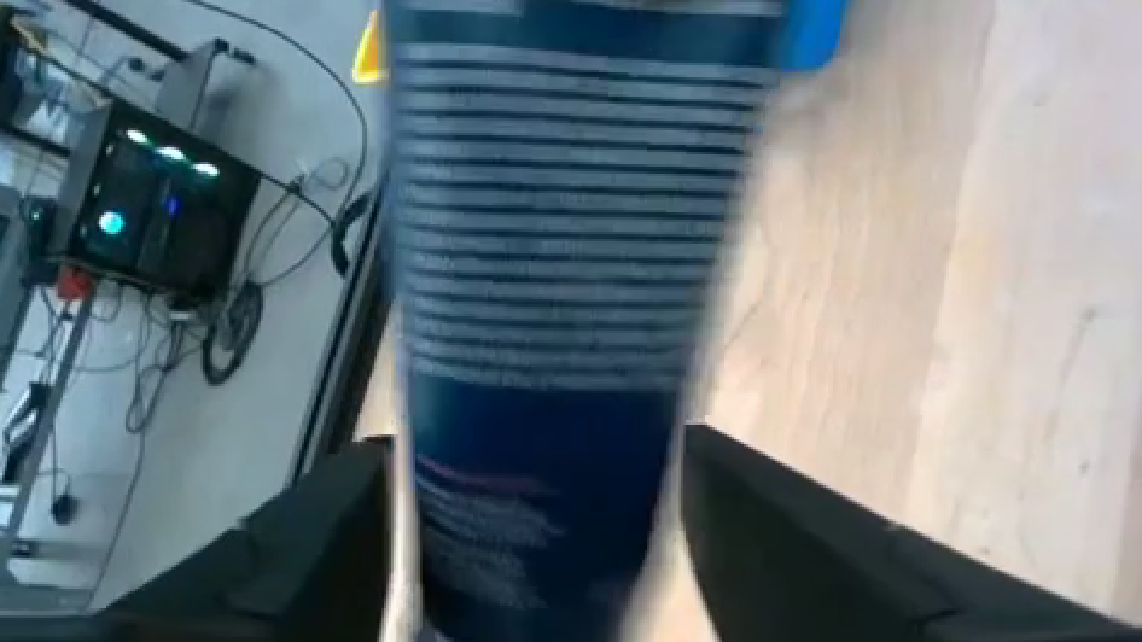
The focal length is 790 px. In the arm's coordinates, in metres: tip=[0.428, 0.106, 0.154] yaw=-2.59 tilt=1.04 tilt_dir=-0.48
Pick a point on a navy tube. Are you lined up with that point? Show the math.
Navy tube: pixel (563, 334)
Spot straight below the gripper: (881, 585)
Gap right in the picture ~ 0.023 m, after correcting for the viewing angle (in raw pixels, the point is left of the landing spot)
Gap up in the picture ~ 0.001 m
Picture right, in the arm's axes = (cos(yaw), sin(yaw)) = (cos(-2.59), sin(-2.59)) = (-0.852, -0.524)
Picture up, in the arm's axes = (-sin(yaw), cos(yaw)) = (0.524, -0.852)
Move = gap right * picture right + gap up * picture up = 0.023 * (-0.852, -0.524) + 0.001 * (0.524, -0.852) = (-0.019, -0.013) m
New position = tip + move = (0.428, 0.106) + (-0.019, -0.013) = (0.409, 0.093) m
Length of the move = sqrt((-0.019)**2 + (-0.013)**2) = 0.023 m
Lined up (within 0.02 m)? 0.023 >= 0.02, so no
